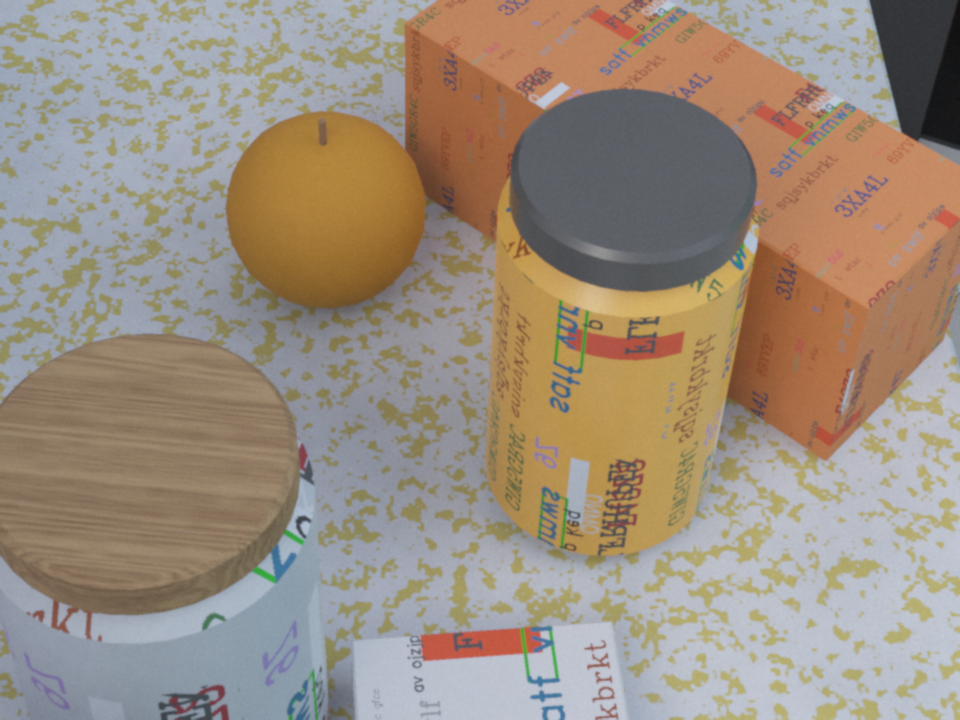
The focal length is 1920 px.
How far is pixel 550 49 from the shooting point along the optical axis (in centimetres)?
64.3

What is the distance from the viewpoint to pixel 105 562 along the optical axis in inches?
17.40

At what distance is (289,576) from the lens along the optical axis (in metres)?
0.47

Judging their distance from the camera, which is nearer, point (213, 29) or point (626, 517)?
point (626, 517)

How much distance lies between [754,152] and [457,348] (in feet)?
0.40

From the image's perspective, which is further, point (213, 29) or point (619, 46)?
point (213, 29)

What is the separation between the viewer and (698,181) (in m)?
0.52

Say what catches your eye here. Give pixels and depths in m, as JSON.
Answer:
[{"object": "jar", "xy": [159, 538], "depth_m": 0.447}]

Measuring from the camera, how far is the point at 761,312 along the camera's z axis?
0.61 meters

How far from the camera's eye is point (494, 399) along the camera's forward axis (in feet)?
1.91

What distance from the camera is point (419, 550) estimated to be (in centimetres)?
60.6

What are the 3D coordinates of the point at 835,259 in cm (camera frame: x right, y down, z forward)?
(10.9, -3.1, 58.5)

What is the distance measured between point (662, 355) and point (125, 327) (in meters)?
0.22

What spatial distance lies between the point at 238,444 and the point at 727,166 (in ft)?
0.51

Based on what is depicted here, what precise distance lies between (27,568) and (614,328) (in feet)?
0.55

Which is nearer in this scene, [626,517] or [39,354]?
[626,517]

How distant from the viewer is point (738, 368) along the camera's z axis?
63.5 centimetres

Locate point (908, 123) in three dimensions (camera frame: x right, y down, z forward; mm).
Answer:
(407, -225, 1821)
